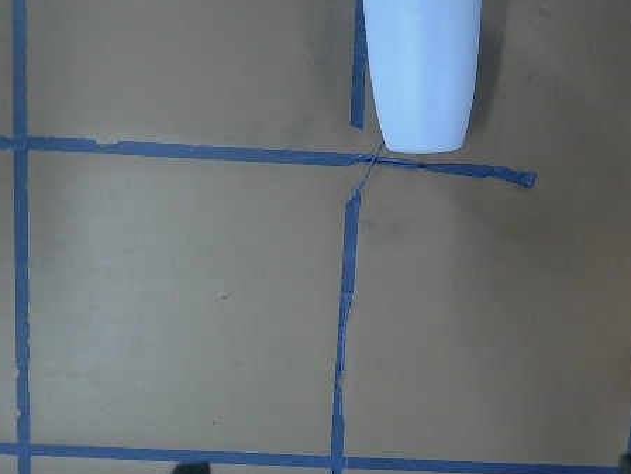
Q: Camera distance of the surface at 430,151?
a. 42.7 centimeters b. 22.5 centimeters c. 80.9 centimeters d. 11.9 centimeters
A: a. 42.7 centimeters
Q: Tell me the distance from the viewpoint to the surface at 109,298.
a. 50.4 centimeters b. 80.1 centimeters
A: a. 50.4 centimeters
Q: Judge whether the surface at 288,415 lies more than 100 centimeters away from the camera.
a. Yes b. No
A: b. No
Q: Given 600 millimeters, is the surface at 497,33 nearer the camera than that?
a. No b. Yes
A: b. Yes
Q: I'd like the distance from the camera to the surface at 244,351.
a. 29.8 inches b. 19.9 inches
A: b. 19.9 inches
